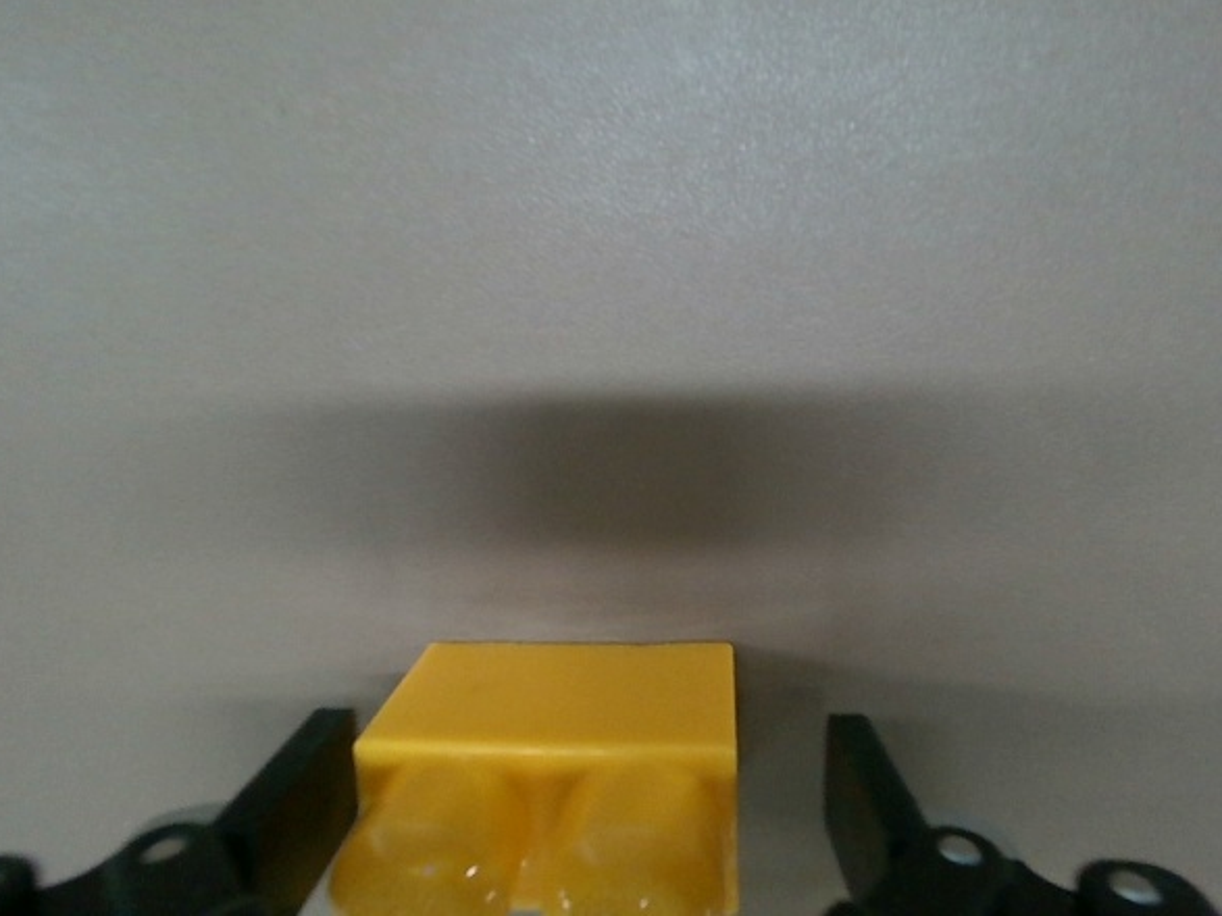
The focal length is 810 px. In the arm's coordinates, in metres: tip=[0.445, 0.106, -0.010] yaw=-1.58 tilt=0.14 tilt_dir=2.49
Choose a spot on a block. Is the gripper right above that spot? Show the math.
Block: pixel (556, 700)
Where the gripper would land: (594, 730)
Offset right in the picture ≈ -0.004 m
Offset up in the picture ≈ 0.017 m
Picture right, in the arm's axes = (cos(yaw), sin(yaw)) = (cos(-1.58), sin(-1.58)) = (-0.009, -1.000)
Picture up, in the arm's axes = (-sin(yaw), cos(yaw)) = (1.000, -0.009)
Move = offset right · picture right + offset up · picture up = -0.004 · (-0.009, -1.000) + 0.017 · (1.000, -0.009) = (0.017, 0.004) m
Goal = tip + move = (0.445, 0.106) + (0.017, 0.004) = (0.462, 0.110) m
Distance to move = √(0.017² + 0.004²) = 0.017 m
Lined up (within 0.02 m)? 0.017 < 0.02, so yes
